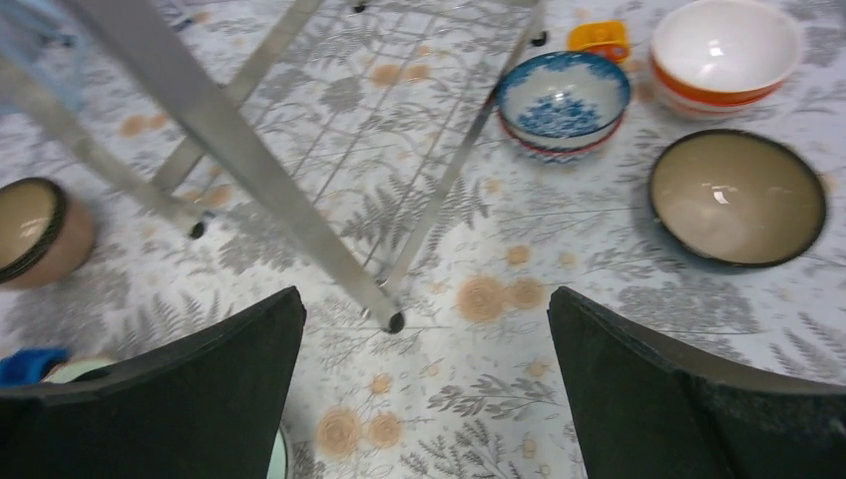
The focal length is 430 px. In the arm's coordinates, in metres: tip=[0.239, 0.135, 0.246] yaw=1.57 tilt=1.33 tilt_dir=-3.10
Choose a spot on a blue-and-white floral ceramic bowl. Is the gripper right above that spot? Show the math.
Blue-and-white floral ceramic bowl: pixel (565, 92)
Going straight down, the gripper lands at: (482, 389)
Gap right in the image ≈ 0.104 m
Gap up in the image ≈ 0.282 m
Image right, in the arm's axes = (cos(yaw), sin(yaw)) = (cos(1.57), sin(1.57)) = (0.001, 1.000)
Image up, in the arm's axes = (-sin(yaw), cos(yaw)) = (-1.000, 0.001)
Move = gap right * image right + gap up * image up = 0.104 * (0.001, 1.000) + 0.282 * (-1.000, 0.001) = (-0.282, 0.104) m
New position = tip + move = (0.239, 0.135) + (-0.282, 0.104) = (-0.043, 0.239) m
Length of the move = sqrt((-0.282)^2 + 0.104^2) = 0.301 m
Lined up (within 0.02 m)? 0.301 >= 0.02, so no
